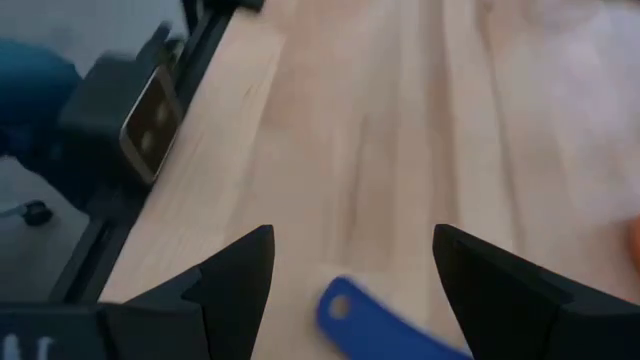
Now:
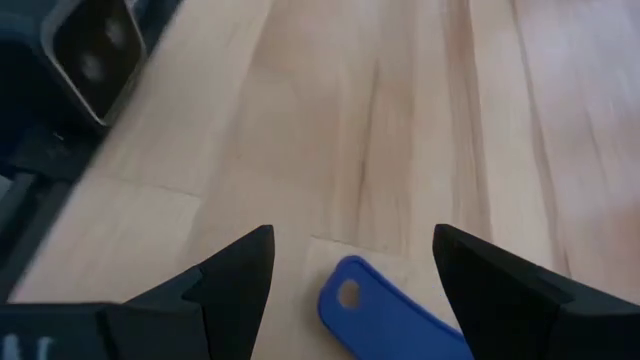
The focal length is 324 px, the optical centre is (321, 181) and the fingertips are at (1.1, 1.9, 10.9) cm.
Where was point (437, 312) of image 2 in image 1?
[418, 321]
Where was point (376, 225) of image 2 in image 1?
[364, 250]
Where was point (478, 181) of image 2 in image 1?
[454, 212]
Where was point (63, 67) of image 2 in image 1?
[133, 146]
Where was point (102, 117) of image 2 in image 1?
[152, 177]
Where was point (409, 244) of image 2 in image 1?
[393, 264]
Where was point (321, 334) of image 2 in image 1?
[318, 340]
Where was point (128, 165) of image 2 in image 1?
[169, 211]
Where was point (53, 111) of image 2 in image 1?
[119, 177]
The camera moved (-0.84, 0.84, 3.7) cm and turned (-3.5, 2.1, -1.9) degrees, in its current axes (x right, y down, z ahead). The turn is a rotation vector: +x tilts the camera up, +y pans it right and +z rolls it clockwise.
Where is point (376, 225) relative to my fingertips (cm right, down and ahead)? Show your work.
Match in image 1: (364, 250)
Lens distortion: small
With the camera's turn undone = (364, 250) rotated by (3.5, -2.1, 1.9) degrees = (350, 230)
Parallax in x = 350 − 376 = -26 px
Pixels from centre = 350 − 321 = 29 px
Depth = (focal length × move right − pixels from centre × move ahead) ÷ parallax = (324 × (-0.84) − 29 × 3.7) ÷ (-26) = (-272.16 − 107.3) ÷ (-26) = -379.46 ÷ (-26) = 14.6 cm
Right of the camera = (x − centre x) × depth ÷ focal length = (376 − 321) × 14.6 ÷ 324 = 2.5 cm
Down from the camera = (y − centre y) × depth ÷ focal length = (225 − 181) × 14.6 ÷ 324 = 2.0 cm
From the fingertips = (right, down, depth) − fingertips = (2.5, 2.0, 14.6) − (1.1, 1.9, 10.9) = (1.4, 0.1, 3.7) cm
Between the fingers? no
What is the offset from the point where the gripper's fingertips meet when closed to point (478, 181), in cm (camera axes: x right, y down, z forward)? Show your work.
Match in image 1: (454, 212)
Lens distortion: small
With the camera's turn undone = (454, 212) rotated by (3.5, -2.1, 1.9) degrees = (439, 196)
Parallax in x = 439 − 478 = -39 px
Pixels from centre = 439 − 321 = 118 px
Depth = (focal length × move right − pixels from centre × move ahead) ÷ parallax = (324 × (-0.84) − 118 × 3.7) ÷ (-39) = (-272.16 − 436.6) ÷ (-39) = -708.76 ÷ (-39) = 18.2 cm
Right of the camera = (x − centre x) × depth ÷ focal length = (478 − 321) × 18.2 ÷ 324 = 8.8 cm
Down from the camera = (y − centre y) × depth ÷ focal length = (181 − 181) × 18.2 ÷ 324 = 0.0 cm
From the fingertips = (right, down, depth) − fingertips = (8.8, 0.0, 18.2) − (1.1, 1.9, 10.9) = (7.7, -1.9, 7.3) cm
Between the fingers? no
